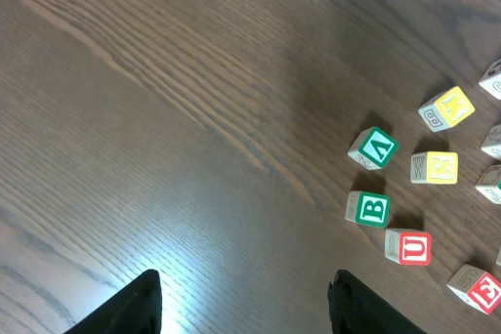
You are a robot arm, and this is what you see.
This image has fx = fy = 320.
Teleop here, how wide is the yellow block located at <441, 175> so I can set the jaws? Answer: 2.8 cm or so.
